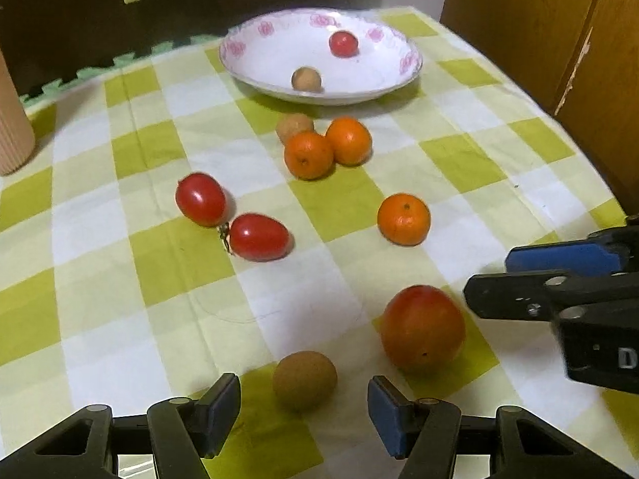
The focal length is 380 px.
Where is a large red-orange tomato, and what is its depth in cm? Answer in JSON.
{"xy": [422, 322], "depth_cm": 17.0}
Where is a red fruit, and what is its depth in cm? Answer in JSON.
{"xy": [201, 196], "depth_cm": 21.6}
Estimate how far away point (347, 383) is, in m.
0.189
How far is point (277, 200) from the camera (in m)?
0.248
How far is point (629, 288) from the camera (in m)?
0.077
